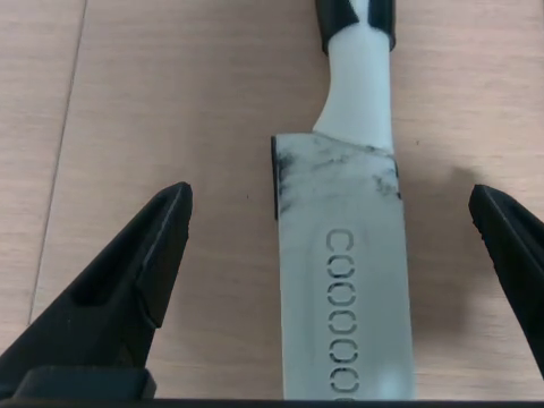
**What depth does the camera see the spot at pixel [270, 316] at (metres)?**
0.142 m or so.

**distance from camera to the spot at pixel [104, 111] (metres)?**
Close to 0.173 m.

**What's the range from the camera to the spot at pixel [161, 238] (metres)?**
It's 0.099 m away.

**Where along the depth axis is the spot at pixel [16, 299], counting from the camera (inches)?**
About 6.1 in.

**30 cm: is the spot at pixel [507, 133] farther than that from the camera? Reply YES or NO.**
NO

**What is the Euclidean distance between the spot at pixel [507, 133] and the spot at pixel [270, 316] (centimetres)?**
Best guess: 12.7 cm.

